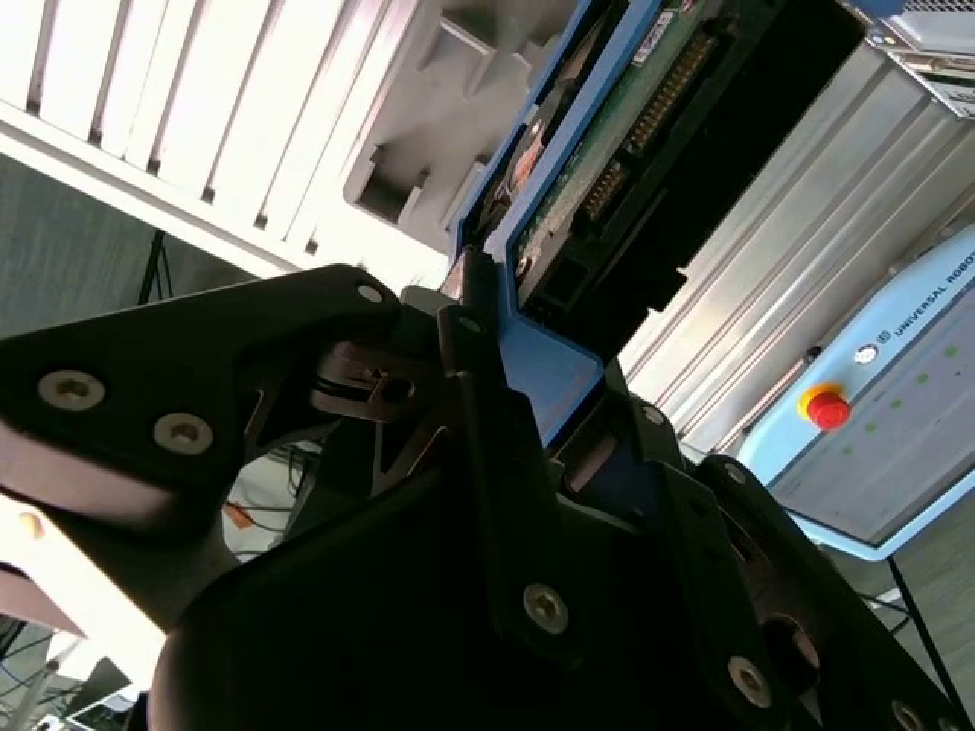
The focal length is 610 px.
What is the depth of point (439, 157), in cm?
40.9
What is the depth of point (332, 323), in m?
0.101
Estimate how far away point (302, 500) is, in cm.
122.6
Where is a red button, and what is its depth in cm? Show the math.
Location: (827, 407)
Edges: (814, 397), (841, 424)
Size in pixels = sqrt((841 - 814)**2 + (424 - 397)**2) = 38 px
True size ~ 2.9 cm
Depth = focal length * true size / size in pixels = 610 * 2.9 / 38 = 46.6 cm
